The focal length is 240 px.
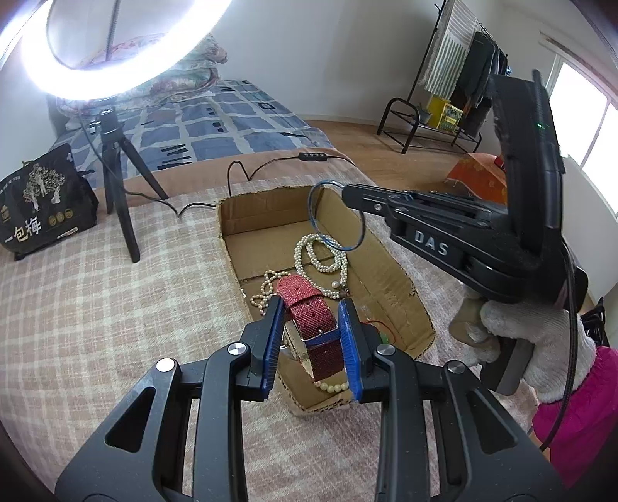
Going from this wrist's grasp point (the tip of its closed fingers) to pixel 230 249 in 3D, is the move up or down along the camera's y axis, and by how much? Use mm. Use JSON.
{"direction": "up", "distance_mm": 27}

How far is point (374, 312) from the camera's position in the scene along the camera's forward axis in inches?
11.08

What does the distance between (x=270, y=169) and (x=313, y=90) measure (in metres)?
1.41

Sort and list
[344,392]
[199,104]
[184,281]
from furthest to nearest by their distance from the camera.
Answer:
[199,104]
[184,281]
[344,392]

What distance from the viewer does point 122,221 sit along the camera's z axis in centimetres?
24.1

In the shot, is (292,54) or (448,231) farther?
(292,54)

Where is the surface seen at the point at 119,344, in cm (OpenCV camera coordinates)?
(-21.1, 11.2, 18.4)

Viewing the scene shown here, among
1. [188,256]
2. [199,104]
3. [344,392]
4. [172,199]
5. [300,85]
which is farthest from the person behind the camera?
[300,85]

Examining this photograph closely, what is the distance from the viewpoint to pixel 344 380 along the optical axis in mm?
217

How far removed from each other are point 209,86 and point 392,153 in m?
1.28

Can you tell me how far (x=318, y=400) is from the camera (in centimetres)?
20.0

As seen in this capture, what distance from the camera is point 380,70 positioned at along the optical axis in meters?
1.53

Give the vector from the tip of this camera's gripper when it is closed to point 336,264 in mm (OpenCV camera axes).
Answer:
(36, -7, 187)

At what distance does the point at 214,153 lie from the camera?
0.50m

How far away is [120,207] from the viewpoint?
0.23 meters

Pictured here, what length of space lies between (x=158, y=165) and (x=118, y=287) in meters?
0.32

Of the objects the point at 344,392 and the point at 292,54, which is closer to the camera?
the point at 344,392

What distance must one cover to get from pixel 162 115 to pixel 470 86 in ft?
7.30

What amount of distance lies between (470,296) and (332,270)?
0.20 metres

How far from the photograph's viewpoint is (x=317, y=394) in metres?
0.20

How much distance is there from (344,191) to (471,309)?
5.09 inches

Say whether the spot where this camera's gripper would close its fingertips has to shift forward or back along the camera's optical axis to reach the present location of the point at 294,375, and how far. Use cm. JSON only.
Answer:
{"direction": "forward", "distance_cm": 8.2}

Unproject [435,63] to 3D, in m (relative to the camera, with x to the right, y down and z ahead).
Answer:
(0.932, -1.336, 1.196)

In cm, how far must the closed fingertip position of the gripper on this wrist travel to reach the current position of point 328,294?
15.6

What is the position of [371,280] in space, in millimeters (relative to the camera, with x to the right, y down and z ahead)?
(81, 48, 303)

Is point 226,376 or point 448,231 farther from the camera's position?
point 448,231

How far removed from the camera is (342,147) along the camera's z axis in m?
1.43
